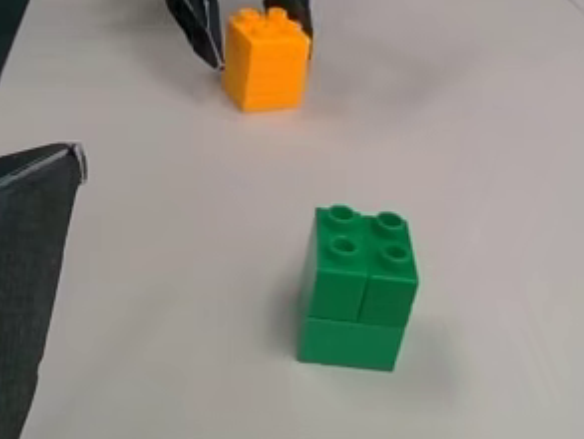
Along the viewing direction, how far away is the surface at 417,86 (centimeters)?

40.5 cm

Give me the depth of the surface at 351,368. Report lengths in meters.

0.242 m

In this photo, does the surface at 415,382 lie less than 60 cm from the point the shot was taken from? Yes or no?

Yes

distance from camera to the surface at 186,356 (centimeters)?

23.6 cm

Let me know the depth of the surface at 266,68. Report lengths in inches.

13.6 in

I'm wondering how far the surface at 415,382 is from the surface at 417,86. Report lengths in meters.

0.204 m

